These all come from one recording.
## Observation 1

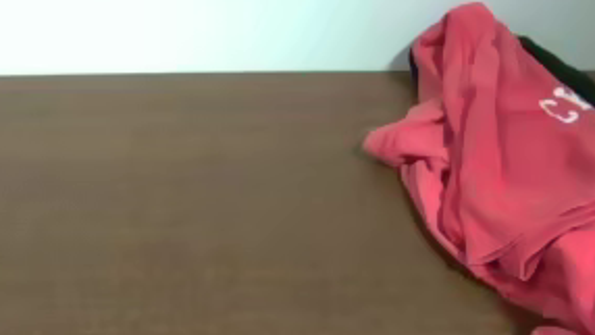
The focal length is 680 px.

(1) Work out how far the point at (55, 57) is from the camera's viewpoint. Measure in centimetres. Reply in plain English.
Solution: Somewhere near 59.2 cm.
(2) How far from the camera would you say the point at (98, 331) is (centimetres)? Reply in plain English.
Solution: Somewhere near 32.9 cm.
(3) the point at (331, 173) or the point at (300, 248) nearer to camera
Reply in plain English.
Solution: The point at (300, 248) sits closer.
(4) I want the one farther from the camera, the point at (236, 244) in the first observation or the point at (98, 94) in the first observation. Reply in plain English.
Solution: The point at (98, 94) in the first observation, I'd say.
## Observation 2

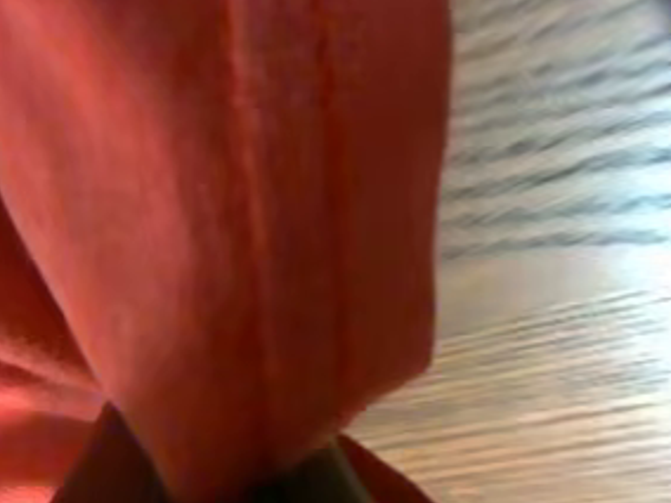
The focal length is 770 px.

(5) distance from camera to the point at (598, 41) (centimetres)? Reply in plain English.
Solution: That's 9.9 cm.
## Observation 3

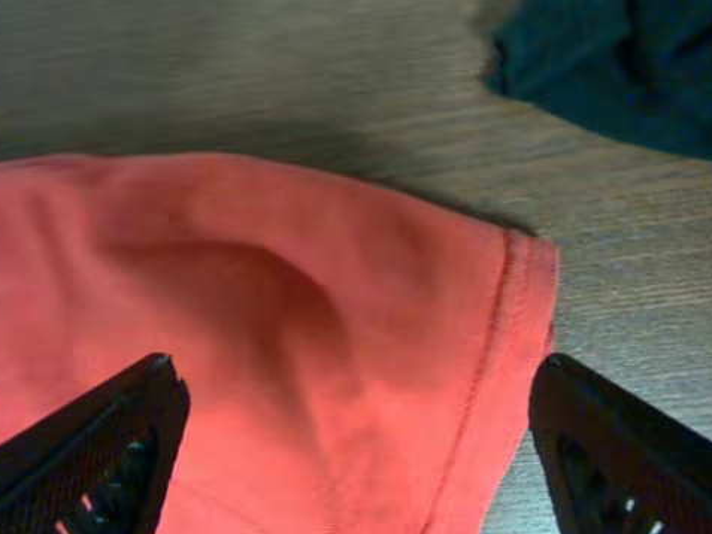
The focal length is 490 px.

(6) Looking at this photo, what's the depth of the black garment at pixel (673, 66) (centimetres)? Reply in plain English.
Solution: About 13.6 cm.
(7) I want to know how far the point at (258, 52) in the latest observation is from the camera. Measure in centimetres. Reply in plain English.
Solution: Close to 16.0 cm.
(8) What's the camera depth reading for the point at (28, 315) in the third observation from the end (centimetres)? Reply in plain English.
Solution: That's 33.5 cm.
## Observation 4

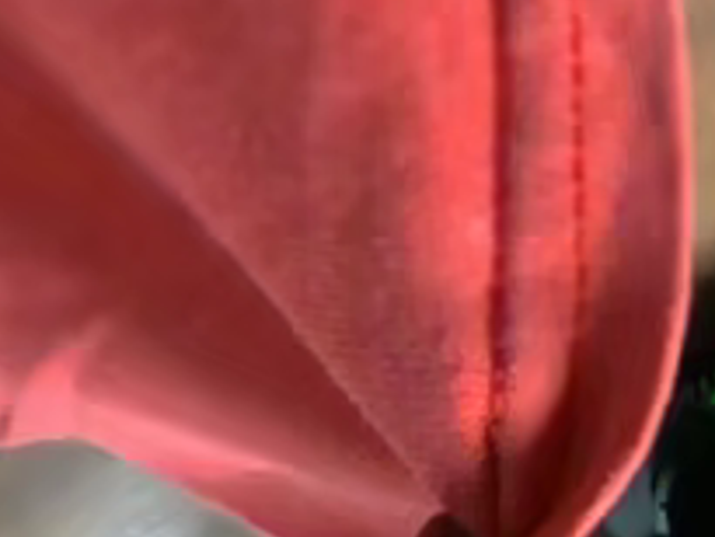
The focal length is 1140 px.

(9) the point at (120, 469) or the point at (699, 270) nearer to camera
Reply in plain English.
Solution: The point at (699, 270), by the look of it.
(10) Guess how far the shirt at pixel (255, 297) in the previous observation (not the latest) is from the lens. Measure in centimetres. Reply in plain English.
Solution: It's 14.7 cm away.
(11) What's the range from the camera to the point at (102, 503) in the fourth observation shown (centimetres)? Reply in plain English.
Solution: Roughly 35.2 cm from the viewpoint.
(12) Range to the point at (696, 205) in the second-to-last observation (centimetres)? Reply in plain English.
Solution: Approximately 14.3 cm.
